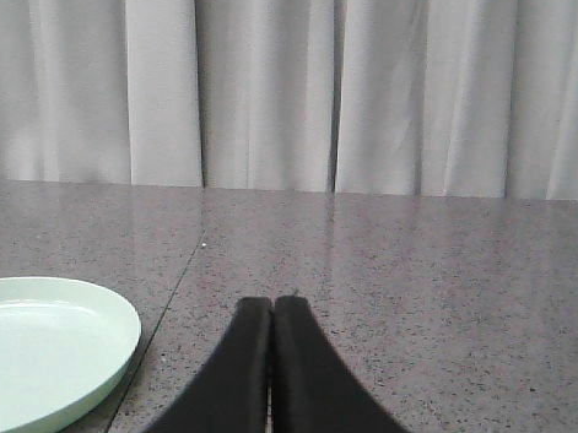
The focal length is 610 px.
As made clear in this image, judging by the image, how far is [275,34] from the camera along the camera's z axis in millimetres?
753

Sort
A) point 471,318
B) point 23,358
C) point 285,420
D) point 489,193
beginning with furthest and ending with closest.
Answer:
point 489,193
point 471,318
point 23,358
point 285,420

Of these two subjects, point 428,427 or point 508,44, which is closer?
point 428,427

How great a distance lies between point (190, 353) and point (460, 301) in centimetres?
22.0

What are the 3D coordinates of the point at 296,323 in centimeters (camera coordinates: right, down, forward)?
(0.1, 1.8, 10.4)

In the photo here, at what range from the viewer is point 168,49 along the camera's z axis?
74.0 cm

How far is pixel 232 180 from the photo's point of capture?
0.81m

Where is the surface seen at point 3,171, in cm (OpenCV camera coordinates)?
(-37.4, -6.0, 78.5)

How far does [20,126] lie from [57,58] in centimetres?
10.4

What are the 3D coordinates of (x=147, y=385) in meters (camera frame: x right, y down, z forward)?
(-0.084, 0.101, 0.365)

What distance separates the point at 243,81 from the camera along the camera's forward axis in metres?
0.77

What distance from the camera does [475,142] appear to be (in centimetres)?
78.5

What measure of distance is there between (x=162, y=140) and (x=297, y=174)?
18.3 cm

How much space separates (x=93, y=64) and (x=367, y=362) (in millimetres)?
526

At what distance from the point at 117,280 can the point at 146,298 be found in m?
0.05

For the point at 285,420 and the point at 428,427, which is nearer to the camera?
the point at 285,420

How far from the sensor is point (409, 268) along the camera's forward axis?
0.55m

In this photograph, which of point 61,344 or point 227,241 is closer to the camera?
point 61,344

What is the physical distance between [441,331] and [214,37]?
1.599 ft

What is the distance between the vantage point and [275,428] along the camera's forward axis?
9.8 centimetres

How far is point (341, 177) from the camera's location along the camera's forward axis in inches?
31.87

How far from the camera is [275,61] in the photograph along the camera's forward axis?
2.507ft

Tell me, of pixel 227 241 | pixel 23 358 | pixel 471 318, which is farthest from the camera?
pixel 227 241
